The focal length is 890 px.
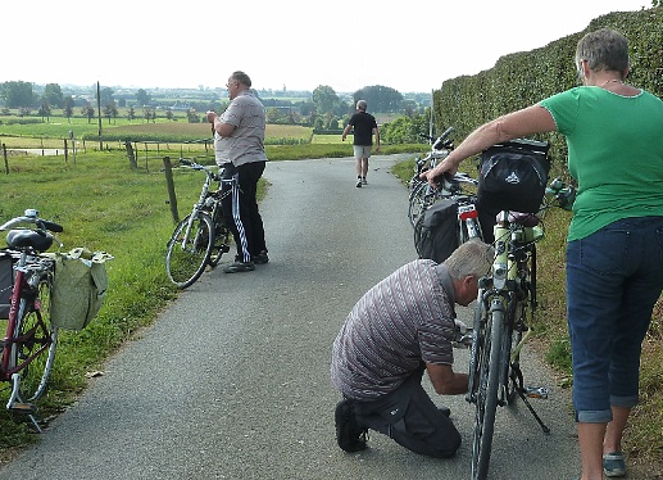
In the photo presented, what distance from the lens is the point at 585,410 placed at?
4.15 metres

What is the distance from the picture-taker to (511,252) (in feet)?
15.5

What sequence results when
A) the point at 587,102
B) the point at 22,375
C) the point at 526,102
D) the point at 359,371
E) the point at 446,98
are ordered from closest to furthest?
the point at 587,102, the point at 359,371, the point at 22,375, the point at 526,102, the point at 446,98

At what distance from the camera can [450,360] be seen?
4.63 m

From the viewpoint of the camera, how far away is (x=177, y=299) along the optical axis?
9206 mm

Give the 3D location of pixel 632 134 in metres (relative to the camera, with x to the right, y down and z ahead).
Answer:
(1.36, -0.48, 3.98)

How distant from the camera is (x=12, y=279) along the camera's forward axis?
18.1 feet

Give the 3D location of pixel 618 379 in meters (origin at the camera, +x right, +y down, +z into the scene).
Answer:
(1.48, 0.72, 4.50)

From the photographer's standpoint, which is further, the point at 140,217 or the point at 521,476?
the point at 140,217

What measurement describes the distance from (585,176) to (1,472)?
345cm

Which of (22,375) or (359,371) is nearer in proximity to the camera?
(359,371)

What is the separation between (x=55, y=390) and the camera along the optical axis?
6.18 metres

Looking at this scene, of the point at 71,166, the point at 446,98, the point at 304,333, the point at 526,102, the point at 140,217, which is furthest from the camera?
the point at 71,166

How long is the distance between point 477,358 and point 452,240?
1629 millimetres

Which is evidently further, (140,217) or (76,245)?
(140,217)

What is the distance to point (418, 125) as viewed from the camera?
2041 inches

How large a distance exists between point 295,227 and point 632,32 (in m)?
6.50

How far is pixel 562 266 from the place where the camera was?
9.15 meters

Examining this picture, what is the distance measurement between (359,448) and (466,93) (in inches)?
895

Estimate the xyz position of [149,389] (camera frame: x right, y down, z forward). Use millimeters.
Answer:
(-1291, 1060, 6291)

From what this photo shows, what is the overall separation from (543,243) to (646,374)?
4.95 metres

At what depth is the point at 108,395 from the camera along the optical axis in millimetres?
6168

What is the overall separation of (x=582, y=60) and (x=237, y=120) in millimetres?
6707
